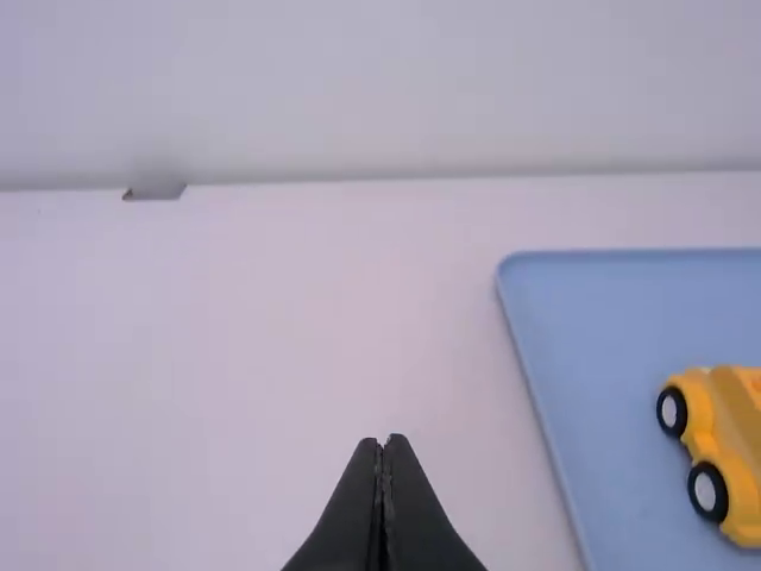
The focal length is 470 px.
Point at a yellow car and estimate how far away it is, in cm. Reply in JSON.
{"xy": [709, 407], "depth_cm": 24.6}
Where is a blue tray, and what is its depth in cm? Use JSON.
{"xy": [607, 321], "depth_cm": 34.4}
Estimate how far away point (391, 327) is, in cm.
34.7
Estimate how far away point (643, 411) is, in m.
0.283
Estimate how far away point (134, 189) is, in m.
0.560
